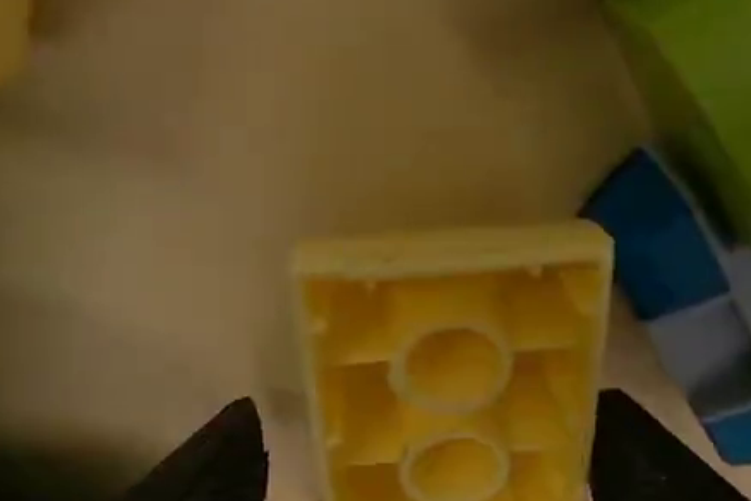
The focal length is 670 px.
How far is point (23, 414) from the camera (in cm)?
10.3
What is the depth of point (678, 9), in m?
0.066
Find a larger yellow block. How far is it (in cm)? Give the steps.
Location: (455, 344)
Endpoints: (312, 410), (595, 386)
Apparent span = √((595 - 312)² + (410 - 386)²) = 284 px
Actual span ≈ 3.4 cm
Depth = focal length × actual span / apparent span = 670 × 3.4 / 284 = 8.0 cm
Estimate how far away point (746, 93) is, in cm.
6.2
